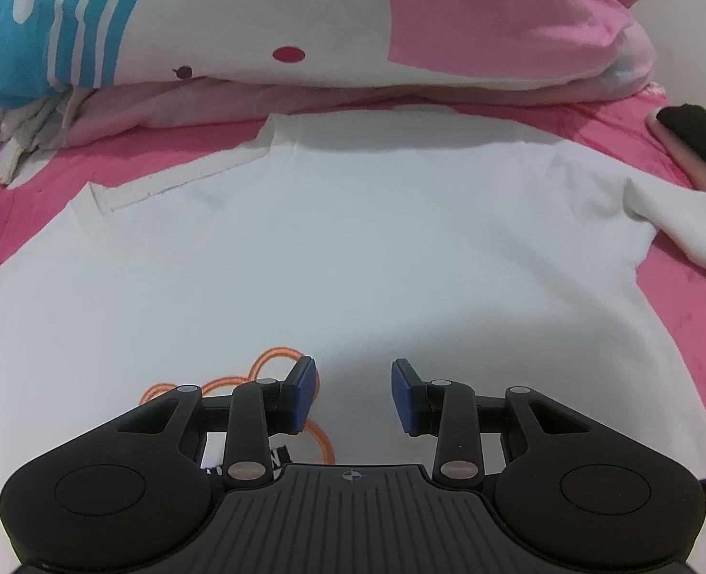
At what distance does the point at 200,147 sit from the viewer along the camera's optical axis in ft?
0.833

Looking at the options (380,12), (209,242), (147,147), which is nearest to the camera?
(380,12)

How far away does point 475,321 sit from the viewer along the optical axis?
0.183m

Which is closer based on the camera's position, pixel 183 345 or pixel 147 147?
pixel 183 345

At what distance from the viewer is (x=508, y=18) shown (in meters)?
0.159

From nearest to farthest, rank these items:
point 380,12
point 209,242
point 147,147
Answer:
point 380,12, point 209,242, point 147,147

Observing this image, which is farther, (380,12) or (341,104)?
(341,104)

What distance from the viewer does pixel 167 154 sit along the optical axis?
25.1 centimetres

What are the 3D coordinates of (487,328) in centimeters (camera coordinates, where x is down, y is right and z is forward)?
(2.3, 7.3, 18.2)

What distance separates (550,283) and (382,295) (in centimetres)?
10.6

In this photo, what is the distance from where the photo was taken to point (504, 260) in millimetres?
202

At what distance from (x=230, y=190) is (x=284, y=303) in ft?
0.326

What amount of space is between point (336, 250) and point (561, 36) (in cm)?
21.8

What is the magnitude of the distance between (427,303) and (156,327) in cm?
15.4

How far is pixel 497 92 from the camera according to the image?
0.270 meters

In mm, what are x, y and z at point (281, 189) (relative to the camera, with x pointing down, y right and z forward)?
(-66, -48, 230)

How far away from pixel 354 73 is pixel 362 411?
217mm

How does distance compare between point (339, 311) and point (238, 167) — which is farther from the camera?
point (238, 167)

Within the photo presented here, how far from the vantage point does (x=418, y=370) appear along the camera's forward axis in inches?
6.71

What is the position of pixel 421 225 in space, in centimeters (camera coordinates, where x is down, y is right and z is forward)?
(-3.8, 4.3, 21.7)

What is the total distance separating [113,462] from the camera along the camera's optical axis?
0.055m

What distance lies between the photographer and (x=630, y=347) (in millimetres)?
174

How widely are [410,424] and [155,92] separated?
317 millimetres
